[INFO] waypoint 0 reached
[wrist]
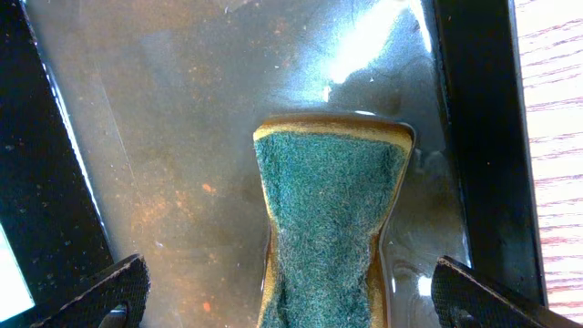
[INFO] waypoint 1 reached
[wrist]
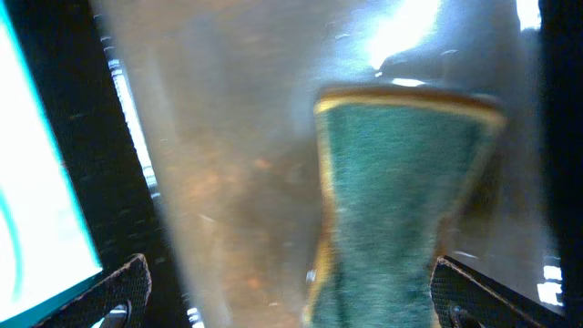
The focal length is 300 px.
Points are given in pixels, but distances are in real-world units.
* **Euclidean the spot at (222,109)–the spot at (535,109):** 12.0 centimeters
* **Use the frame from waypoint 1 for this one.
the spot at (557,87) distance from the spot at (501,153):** 2.5 centimeters
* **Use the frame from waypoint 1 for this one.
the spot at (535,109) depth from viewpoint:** 9.7 centimeters
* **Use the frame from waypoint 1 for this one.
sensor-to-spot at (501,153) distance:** 10.4 centimeters
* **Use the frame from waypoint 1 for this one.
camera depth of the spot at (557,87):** 9.2 centimeters
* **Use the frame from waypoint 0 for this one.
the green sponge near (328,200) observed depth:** 10.2 centimeters
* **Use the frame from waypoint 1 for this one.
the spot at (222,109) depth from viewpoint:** 13.7 centimeters
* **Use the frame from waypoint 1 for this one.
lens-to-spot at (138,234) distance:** 15.5 centimeters
